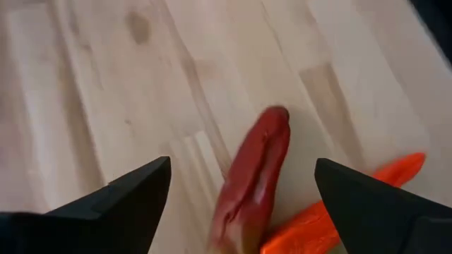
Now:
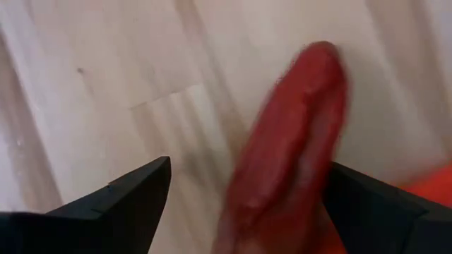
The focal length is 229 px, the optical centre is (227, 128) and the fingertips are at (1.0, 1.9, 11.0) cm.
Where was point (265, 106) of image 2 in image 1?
[242, 145]
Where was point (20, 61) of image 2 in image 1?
[90, 117]
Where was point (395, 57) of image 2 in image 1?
[323, 114]
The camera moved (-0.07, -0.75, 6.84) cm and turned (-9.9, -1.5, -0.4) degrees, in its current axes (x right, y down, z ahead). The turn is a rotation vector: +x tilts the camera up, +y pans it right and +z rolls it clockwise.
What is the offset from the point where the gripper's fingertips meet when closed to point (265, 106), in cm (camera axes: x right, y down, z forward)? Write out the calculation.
In image 1: (242, 145)
Lens distortion: small
Without the rotation = (242, 145) rotated by (9.9, 1.5, 0.4) degrees = (248, 105)
Shift in x = 248 - 265 = -17 px
Pixels from centre = 248 - 227 = 21 px
Depth = (focal length * move right - pixels from centre * move ahead) / shift = (229 * (-0.07) - 21 * 6.84) / (-17) = (-16.03 - 143.64) / (-17) = -159.67 / (-17) = 9.4 cm
Right of the camera = (x - centre x) * depth / focal length = (265 - 227) * 9.4 / 229 = 1.6 cm
Down from the camera = (y - centre y) * depth / focal length = (106 - 128) * 9.4 / 229 = -0.9 cm
From the fingertips = (right, down, depth) - fingertips = (1.6, -0.9, 9.4) - (1.0, 1.9, 11.0) = (0.6, -2.8, -1.6) cm
Would closing now pinch that exact spot? no
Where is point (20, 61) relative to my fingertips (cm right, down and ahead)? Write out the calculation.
In image 1: (90, 117)
Lens distortion: small
Without the rotation = (90, 117) rotated by (9.9, 1.5, 0.4) degrees = (95, 76)
Shift in x = 95 - 20 = 75 px
Pixels from centre = 95 - 227 = -132 px
Depth = (focal length * move right - pixels from centre * move ahead) / shift = (229 * (-0.07) - (-132) * 6.84) / 75 = (-16.03 - (-902.88)) / 75 = 886.85 / 75 = 11.8 cm
Right of the camera = (x - centre x) * depth / focal length = (20 - 227) * 11.8 / 229 = -10.7 cm
Down from the camera = (y - centre y) * depth / focal length = (61 - 128) * 11.8 / 229 = -3.5 cm
From the fingertips = (right, down, depth) - fingertips = (-10.7, -3.5, 11.8) - (1.0, 1.9, 11.0) = (-11.7, -5.4, 0.8) cm
Would closing now pinch that exact spot? no
